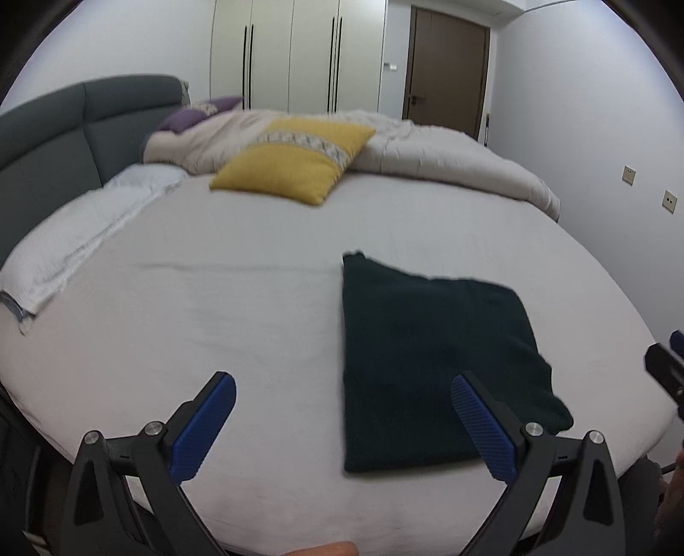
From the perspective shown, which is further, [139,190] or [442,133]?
[442,133]

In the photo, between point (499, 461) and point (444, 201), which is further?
point (444, 201)

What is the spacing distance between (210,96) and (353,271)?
262.6 cm

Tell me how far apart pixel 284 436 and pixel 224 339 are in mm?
129

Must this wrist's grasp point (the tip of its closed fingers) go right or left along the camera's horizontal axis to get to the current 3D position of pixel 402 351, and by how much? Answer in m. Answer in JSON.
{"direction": "right", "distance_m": 0.058}

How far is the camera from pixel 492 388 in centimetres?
20.9

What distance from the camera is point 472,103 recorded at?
200.9 cm

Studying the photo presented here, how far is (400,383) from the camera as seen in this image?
0.219 meters

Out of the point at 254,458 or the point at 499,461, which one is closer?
the point at 499,461

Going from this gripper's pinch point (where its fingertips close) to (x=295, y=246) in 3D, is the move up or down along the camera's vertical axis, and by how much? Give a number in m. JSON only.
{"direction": "up", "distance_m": 0.115}

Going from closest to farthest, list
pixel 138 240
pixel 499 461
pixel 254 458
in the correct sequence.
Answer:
pixel 499 461, pixel 254 458, pixel 138 240

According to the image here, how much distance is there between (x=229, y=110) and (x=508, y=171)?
1.231 meters

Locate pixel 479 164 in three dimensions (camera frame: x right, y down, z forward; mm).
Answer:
(474, -452, 736)

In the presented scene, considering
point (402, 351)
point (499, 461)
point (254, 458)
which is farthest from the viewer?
point (402, 351)

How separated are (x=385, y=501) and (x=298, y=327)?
0.194 metres

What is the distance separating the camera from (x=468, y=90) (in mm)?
1914

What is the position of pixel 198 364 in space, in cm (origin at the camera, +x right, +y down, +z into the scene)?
(-14.7, 7.0, 23.6)

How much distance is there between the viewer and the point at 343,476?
168 mm

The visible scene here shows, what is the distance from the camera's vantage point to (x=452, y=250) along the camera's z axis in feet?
1.521

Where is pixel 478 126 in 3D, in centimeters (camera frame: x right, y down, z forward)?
(150.0, -185.4, 217.4)

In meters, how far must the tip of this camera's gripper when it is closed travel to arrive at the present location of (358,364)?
0.111

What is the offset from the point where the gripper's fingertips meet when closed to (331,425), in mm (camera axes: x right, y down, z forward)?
(-8, 72, 69)

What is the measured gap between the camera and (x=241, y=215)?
0.539 metres

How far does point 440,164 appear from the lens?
2.451 feet

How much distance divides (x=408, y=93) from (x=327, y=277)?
2755 mm

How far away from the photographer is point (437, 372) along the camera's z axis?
0.739 ft

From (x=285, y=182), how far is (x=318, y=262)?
14.39 inches
